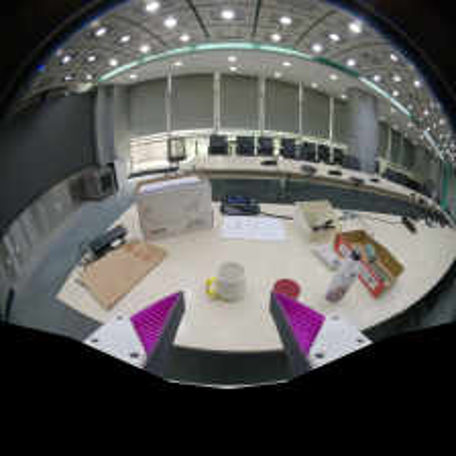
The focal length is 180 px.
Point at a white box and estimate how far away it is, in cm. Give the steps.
Pixel: (174, 204)
Edges: (139, 212), (210, 199)
Apparent span = √((210 - 139)² + (212 - 199)²) = 72 px
Physical span ≈ 29.3 cm
Depth = focal length · physical span / apparent span = 180 · 29.3 / 72 = 73.2 cm
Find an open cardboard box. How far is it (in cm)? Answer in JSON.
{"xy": [369, 253], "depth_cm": 59.1}
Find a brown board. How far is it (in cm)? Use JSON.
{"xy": [123, 269], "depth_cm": 55.5}
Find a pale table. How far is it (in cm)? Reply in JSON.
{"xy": [214, 249], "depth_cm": 68.7}
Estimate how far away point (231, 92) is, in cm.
406.6
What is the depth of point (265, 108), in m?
4.442
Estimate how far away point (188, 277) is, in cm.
55.4
